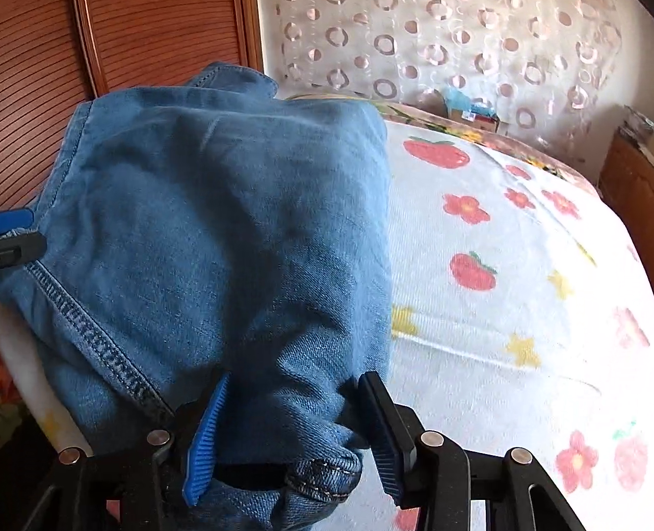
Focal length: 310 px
Let me check the distance from the bed at (527,309) to point (312,509). Give it in m. -> 0.223 meters
quick q: the bed at (527,309) farther from cam than point (330,77)? -> No
In this picture, how far from the camera is point (344,372) in m? -> 0.106 meters
Please give distance of point (115,461) from point (481,358). Give it in m. -> 0.203 meters
What margin of depth does point (359,48) have over point (481,358) in m? -> 1.580 meters
Point (471,344) is less than 0.09 meters from camera, true? -> No
